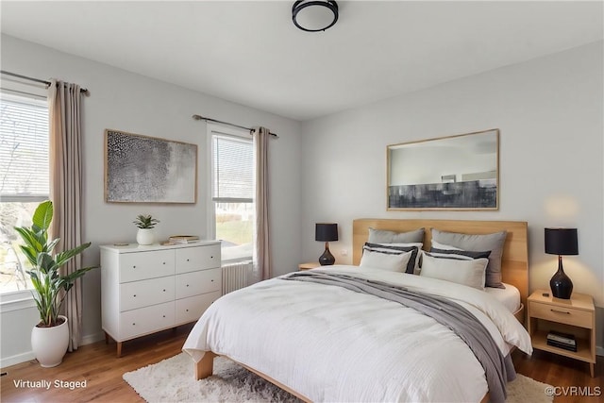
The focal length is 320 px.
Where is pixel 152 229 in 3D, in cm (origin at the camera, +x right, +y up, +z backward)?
(-145, -27, -312)

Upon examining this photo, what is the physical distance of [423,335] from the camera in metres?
1.69

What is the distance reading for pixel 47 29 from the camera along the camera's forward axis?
2535 mm

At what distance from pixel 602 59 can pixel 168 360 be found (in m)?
4.41

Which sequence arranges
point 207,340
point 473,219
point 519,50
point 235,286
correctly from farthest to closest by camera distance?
point 235,286 > point 473,219 > point 519,50 > point 207,340

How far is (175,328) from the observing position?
3.39m

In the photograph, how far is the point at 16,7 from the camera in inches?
88.7

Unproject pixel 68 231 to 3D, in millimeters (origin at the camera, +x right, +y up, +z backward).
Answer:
(-2048, -265, -2822)

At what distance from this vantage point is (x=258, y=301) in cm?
228

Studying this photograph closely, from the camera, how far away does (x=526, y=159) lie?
3.06 m

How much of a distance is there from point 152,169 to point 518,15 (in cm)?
349

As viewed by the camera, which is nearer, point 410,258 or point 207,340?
point 207,340

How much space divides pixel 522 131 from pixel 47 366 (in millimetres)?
4617

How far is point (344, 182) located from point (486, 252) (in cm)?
206

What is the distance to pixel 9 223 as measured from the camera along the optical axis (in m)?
2.68

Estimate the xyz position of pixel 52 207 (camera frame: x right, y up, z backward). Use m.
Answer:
(-1.99, -0.05, -2.56)

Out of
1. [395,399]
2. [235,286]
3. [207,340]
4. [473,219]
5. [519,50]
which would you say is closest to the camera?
[395,399]

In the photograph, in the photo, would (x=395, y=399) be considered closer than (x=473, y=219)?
Yes

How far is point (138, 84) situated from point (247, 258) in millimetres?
2438

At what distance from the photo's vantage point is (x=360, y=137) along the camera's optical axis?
14.3 ft

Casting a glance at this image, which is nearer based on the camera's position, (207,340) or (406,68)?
(207,340)

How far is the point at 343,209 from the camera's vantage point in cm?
452

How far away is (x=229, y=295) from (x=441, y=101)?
3.03 m
